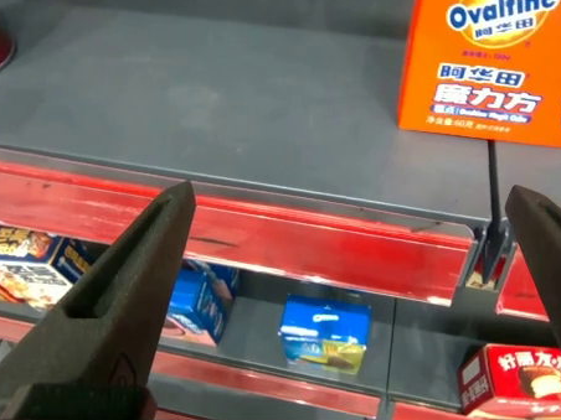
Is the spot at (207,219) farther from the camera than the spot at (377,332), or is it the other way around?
the spot at (377,332)
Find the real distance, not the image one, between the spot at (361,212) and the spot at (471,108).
3.1 in
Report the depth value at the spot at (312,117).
9.2 in
